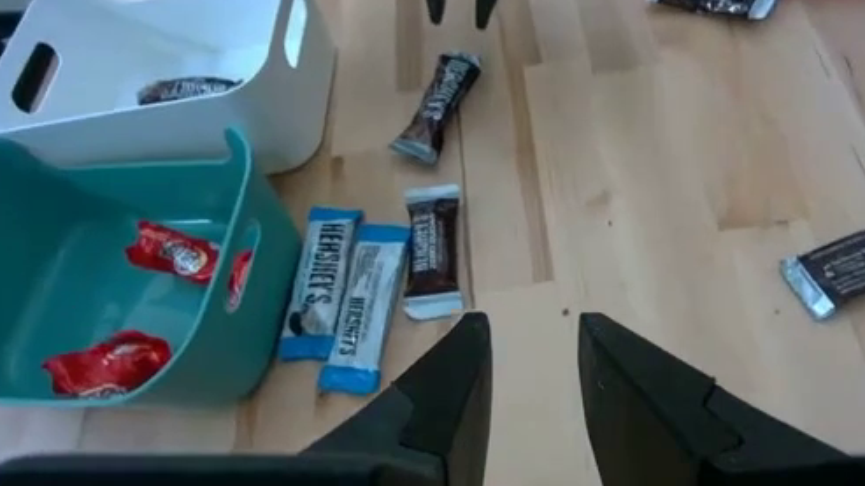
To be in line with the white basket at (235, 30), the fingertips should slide twenty centimetres to the left.
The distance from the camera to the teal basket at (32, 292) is thirty-five centimetres.
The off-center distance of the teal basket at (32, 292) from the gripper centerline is thirty centimetres to the left.
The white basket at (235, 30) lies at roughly forty-two centimetres from the camera.
